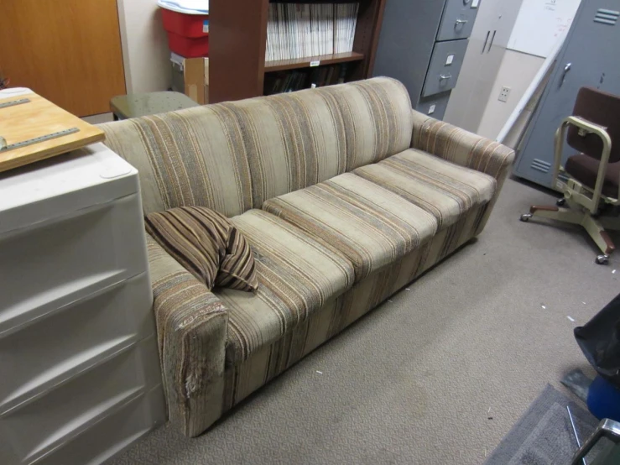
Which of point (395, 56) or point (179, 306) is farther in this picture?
point (395, 56)

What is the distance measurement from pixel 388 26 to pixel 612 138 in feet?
4.47

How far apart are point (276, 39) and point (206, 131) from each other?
0.84 m

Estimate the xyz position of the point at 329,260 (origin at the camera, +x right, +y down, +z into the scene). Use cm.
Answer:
(7, 10, 146)

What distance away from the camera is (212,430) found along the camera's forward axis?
1.35 meters

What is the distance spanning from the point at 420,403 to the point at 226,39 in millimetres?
1871

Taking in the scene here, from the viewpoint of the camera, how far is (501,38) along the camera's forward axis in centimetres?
310

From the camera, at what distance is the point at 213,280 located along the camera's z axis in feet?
3.95

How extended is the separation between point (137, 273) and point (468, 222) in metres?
1.81

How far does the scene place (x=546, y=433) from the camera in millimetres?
1465

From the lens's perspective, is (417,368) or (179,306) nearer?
(179,306)

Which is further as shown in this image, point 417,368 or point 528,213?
point 528,213

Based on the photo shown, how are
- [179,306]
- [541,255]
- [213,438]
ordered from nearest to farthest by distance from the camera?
[179,306] → [213,438] → [541,255]

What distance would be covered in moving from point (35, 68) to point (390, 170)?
99.0 inches

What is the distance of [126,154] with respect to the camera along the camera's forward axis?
1344mm

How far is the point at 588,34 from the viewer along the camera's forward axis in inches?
103

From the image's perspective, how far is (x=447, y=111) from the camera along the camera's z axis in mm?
3041

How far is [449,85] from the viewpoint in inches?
108

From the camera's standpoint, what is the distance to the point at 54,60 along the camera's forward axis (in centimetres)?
288

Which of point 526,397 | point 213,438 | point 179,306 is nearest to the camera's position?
point 179,306

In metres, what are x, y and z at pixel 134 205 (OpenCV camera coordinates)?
(-0.38, -0.06, 0.89)

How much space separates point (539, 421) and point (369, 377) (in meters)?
0.63

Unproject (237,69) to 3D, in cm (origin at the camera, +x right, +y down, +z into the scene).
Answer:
(-37, -82, 209)
